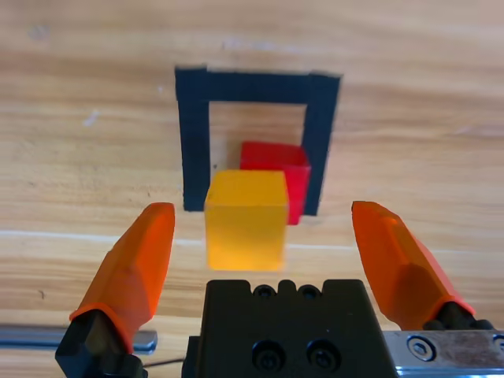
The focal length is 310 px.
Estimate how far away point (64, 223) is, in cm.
24.3
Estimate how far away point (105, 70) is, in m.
0.189
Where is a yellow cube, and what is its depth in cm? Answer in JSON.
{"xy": [247, 201], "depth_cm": 14.5}
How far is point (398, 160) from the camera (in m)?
0.215
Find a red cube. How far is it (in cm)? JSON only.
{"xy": [260, 155], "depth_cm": 18.7}
